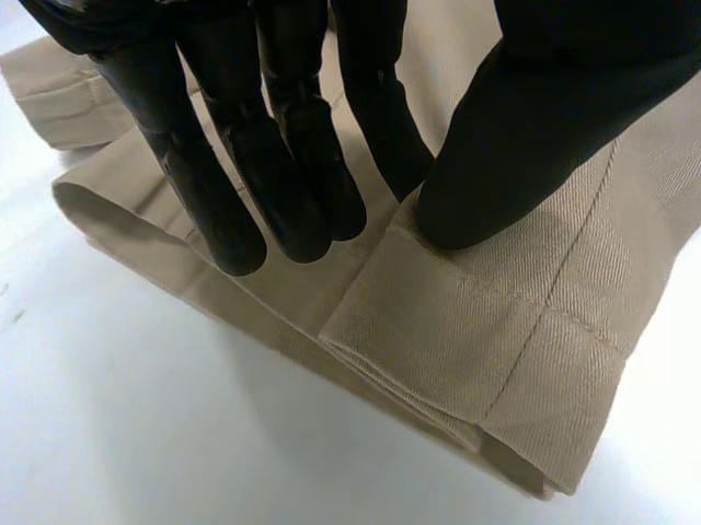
1. Could you tell me how far apart the spot at (x=49, y=482) and the spot at (x=43, y=474) really are? Tell me briefly.
I'd say 0.4 cm.
2. which is deeper the spot at (x=18, y=146) or the spot at (x=54, y=489)
Tell me briefly.
My answer is the spot at (x=18, y=146).
3. Estimate the distance between the camera and the spot at (x=110, y=391). Tell me briefly.
It's 16.2 cm away.
4. Give me the depth of the spot at (x=43, y=474). Tell me briefly.
The spot at (x=43, y=474) sits about 15.0 cm away.
5. need distance the spot at (x=110, y=391) to the spot at (x=111, y=299)
Tell me briefly.
Approximately 3.9 cm.
6. Quick one: the spot at (x=49, y=482) or the spot at (x=111, y=299), which is farther out from the camera? Tell me briefly.
The spot at (x=111, y=299) is more distant.
